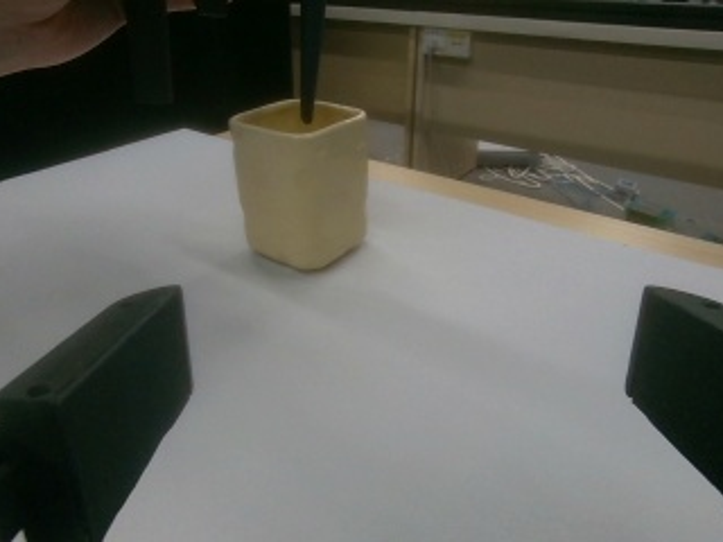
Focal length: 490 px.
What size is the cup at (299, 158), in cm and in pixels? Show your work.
Actual size ≈ 13.9 cm
Edge pixels: (296, 99), (307, 268)
Size in pixels = √((307 - 296)² + (268 - 99)²) = 169 px
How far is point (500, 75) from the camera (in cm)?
162.6
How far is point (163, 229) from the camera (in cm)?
44.6
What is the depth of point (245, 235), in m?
0.433
